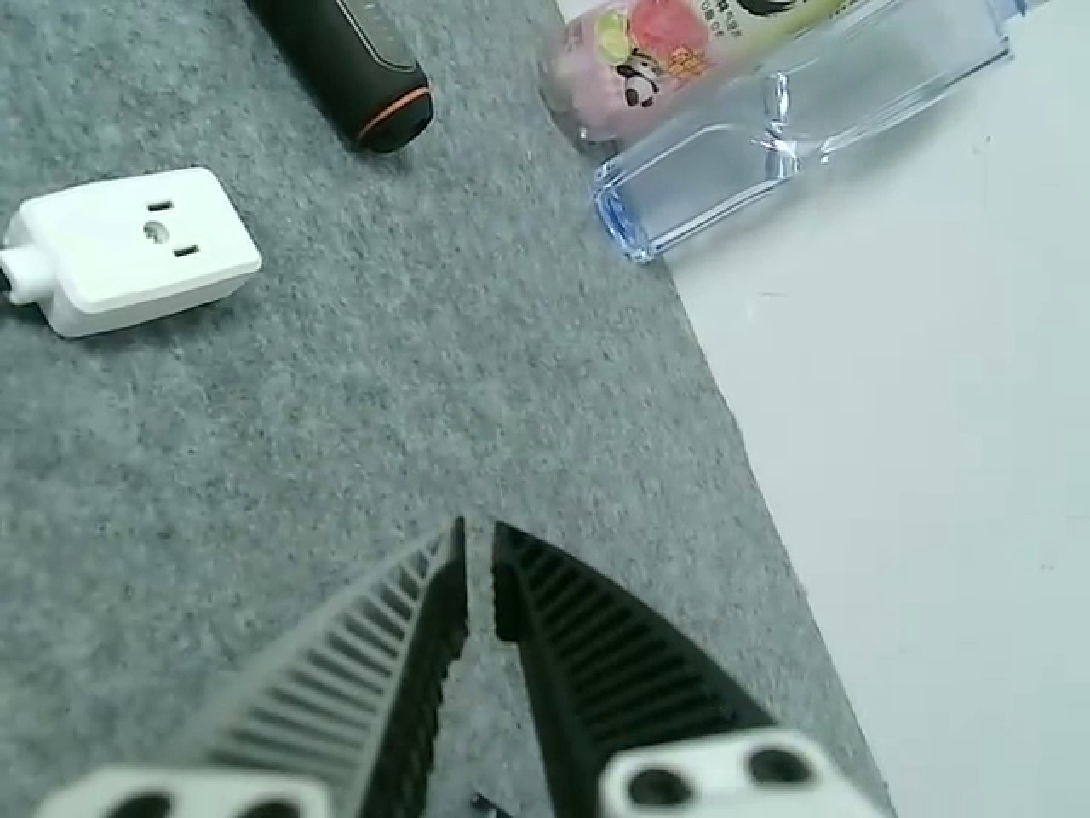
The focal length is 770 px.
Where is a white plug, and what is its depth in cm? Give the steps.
Position in the image: (114, 254)
Endpoints: (106, 180), (144, 320)
Size in the image = √((144 − 106)² + (320 − 180)²) = 145 px
True size ≈ 3.3 cm
Distance = focal length × true size / size in the image = 770 × 3.3 / 145 = 17.5 cm
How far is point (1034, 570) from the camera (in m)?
0.412
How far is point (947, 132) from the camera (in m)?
0.399
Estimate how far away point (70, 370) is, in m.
0.179
